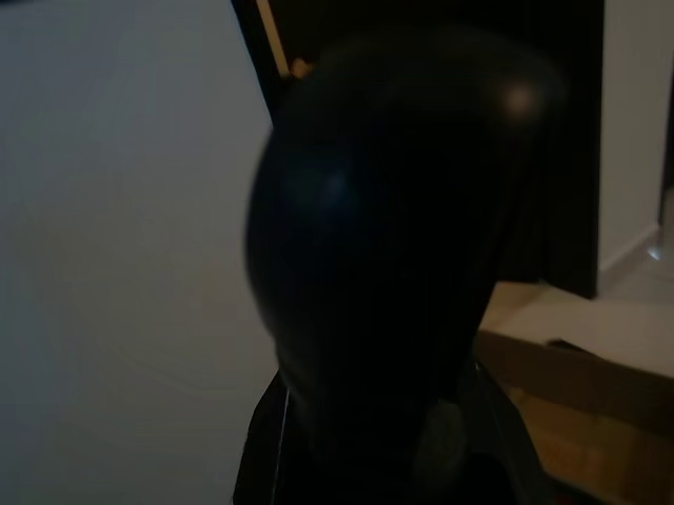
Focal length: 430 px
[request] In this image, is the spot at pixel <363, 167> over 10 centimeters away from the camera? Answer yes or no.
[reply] no
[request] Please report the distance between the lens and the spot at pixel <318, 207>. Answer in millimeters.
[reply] Close to 52 millimeters.
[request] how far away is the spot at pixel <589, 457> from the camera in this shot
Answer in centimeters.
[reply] Estimated at 86.5 centimeters.
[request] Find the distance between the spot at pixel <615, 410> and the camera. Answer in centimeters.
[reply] The camera is 88.0 centimeters from the spot at pixel <615, 410>.
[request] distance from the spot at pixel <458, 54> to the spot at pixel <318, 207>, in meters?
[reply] The distance is about 0.028 meters.
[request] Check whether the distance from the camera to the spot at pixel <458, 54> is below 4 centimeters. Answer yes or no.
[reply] no
